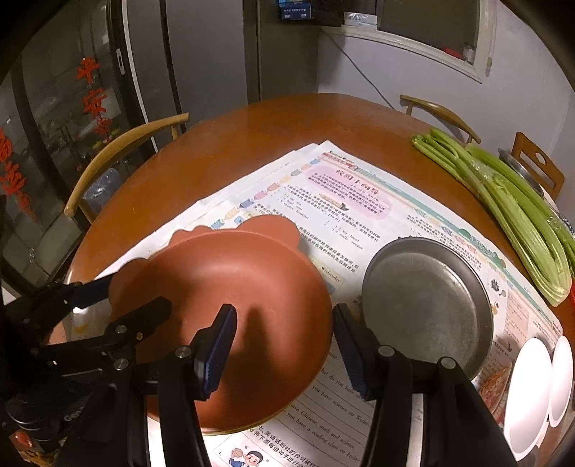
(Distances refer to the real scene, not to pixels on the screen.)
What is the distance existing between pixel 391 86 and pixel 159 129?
3.810ft

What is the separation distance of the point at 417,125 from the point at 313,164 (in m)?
0.402

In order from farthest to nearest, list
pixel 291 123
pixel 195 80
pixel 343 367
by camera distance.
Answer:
pixel 195 80 > pixel 291 123 > pixel 343 367

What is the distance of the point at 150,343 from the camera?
12.0 cm

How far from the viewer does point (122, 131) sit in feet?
3.759

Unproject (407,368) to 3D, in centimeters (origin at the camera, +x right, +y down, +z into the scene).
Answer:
(4.4, 4.8, 6.0)

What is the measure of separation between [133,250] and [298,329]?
0.599 ft

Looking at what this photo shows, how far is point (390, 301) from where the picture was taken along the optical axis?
160 millimetres

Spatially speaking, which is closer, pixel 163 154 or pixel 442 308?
pixel 442 308

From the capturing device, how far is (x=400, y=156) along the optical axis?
1.043 feet

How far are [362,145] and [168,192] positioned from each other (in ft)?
0.975

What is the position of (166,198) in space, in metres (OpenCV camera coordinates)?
(-0.146, -0.045, 0.238)

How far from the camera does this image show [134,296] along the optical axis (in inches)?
5.16

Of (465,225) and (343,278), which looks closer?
(343,278)

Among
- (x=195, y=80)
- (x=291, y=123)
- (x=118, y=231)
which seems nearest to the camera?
(x=118, y=231)

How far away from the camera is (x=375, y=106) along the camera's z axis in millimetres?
515

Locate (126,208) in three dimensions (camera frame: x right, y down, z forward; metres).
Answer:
(-0.208, -0.037, 0.230)

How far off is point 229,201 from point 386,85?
1248mm

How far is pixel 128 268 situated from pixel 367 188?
0.859 feet

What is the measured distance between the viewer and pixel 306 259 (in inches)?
5.49

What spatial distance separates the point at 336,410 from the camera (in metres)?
0.108

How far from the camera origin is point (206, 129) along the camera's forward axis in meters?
0.365

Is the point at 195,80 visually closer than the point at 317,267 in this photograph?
No
